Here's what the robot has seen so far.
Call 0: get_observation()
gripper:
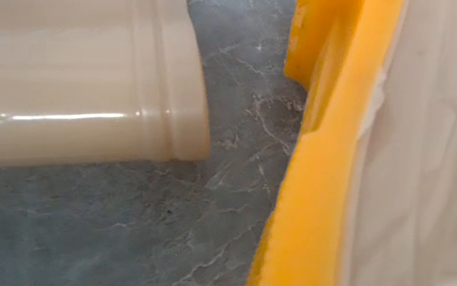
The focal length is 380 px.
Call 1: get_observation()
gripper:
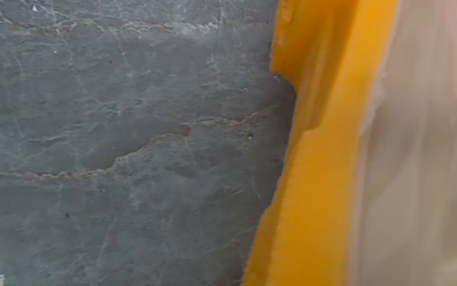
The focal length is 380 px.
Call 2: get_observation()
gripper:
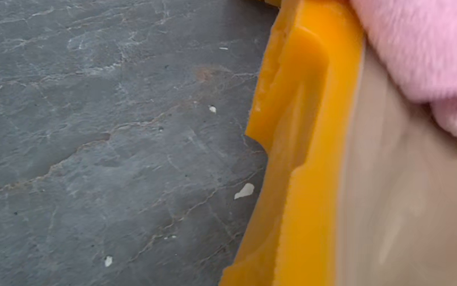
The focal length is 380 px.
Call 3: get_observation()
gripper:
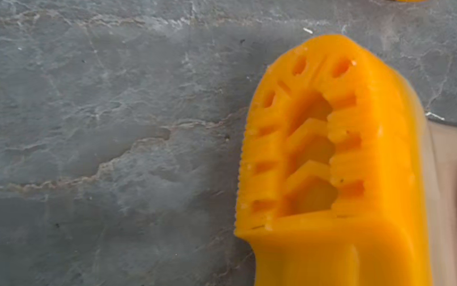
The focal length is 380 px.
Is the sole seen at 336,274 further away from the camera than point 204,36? No.
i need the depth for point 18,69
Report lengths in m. 0.158 m.
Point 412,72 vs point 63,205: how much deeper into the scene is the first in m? 0.066 m.
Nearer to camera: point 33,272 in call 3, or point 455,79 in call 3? Point 33,272 in call 3.
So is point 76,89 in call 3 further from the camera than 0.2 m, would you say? No.
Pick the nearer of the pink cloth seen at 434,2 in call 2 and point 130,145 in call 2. The pink cloth seen at 434,2 in call 2.
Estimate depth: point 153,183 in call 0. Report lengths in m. 0.152 m.
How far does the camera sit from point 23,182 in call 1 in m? 0.147 m.
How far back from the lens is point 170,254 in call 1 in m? 0.140 m.
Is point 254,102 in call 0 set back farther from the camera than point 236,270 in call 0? Yes.
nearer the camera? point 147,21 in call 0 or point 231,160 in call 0 Point 147,21 in call 0.
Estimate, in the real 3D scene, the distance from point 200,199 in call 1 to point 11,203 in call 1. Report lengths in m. 0.062 m.
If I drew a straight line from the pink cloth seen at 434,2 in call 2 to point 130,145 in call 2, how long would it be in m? 0.150 m.
